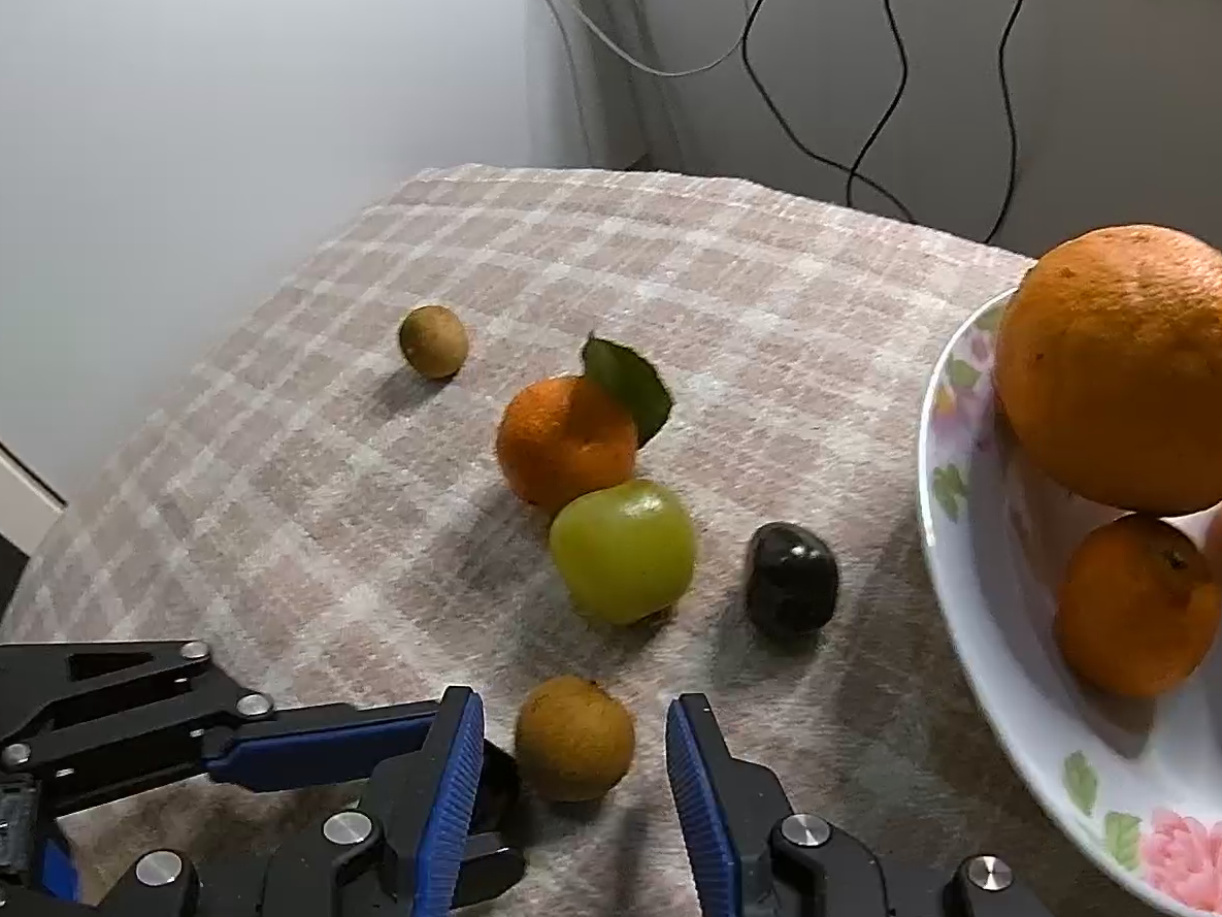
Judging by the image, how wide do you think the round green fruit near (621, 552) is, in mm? 33 millimeters
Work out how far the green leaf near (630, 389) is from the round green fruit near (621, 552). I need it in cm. 4.5 centimeters
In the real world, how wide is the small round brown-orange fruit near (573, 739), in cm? 2.4 centimeters
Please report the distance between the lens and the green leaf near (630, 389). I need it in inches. 6.2 inches
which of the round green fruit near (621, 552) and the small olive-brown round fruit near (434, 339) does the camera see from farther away the small olive-brown round fruit
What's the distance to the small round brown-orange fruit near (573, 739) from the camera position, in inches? 4.7 inches
